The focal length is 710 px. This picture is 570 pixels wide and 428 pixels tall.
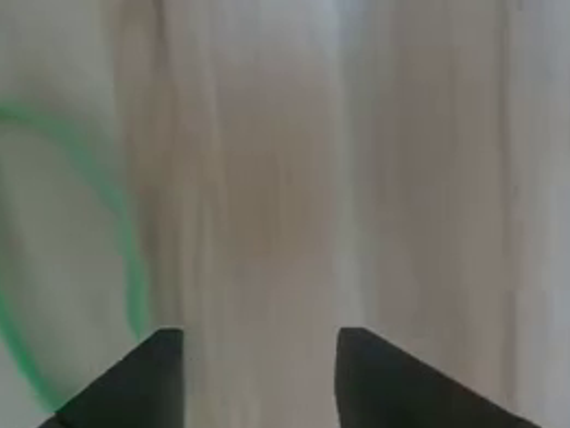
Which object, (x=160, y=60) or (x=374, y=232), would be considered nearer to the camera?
(x=160, y=60)

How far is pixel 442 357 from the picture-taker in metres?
0.164

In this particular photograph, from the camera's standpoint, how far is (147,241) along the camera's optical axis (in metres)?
0.139

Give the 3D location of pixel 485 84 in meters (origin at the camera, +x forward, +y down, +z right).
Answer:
(0.150, -0.026, 0.040)

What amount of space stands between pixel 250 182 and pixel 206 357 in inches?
1.52

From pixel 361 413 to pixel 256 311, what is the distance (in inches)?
2.26

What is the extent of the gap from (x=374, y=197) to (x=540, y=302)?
49 millimetres

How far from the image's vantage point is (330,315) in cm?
15.4

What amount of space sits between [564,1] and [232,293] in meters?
0.089

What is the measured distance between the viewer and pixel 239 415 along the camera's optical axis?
0.154 m

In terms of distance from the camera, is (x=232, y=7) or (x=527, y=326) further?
(x=527, y=326)

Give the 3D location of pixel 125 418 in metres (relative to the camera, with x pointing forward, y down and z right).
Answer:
(0.072, 0.021, -0.017)

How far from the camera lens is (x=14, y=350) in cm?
13.7

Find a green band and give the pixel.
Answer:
[42, 241]

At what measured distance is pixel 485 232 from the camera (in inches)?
6.25

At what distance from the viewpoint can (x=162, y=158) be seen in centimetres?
13.6

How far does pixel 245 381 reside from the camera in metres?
0.153
